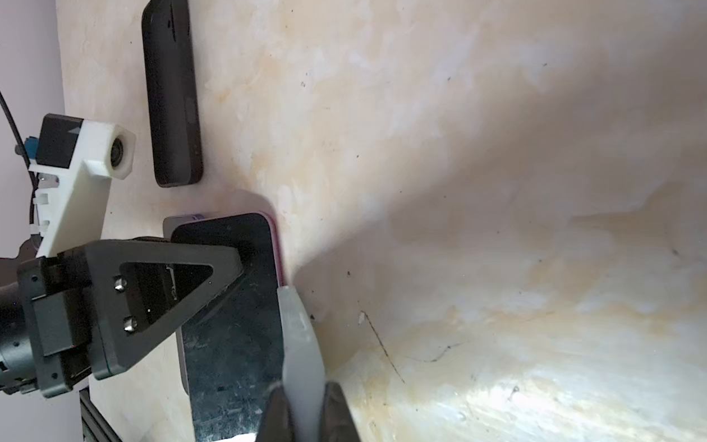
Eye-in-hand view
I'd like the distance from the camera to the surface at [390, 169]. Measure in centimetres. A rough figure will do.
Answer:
18cm
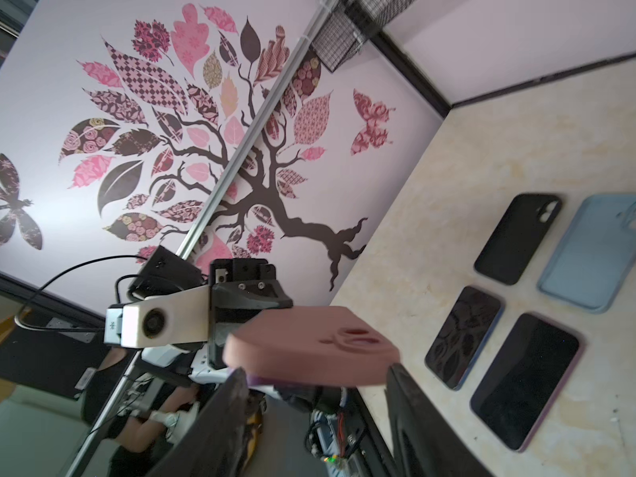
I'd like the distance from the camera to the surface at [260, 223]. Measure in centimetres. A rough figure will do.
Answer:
78cm
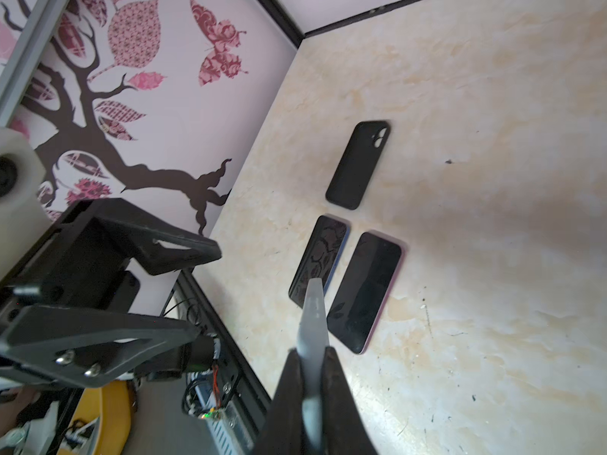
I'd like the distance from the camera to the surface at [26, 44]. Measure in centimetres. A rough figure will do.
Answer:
45cm
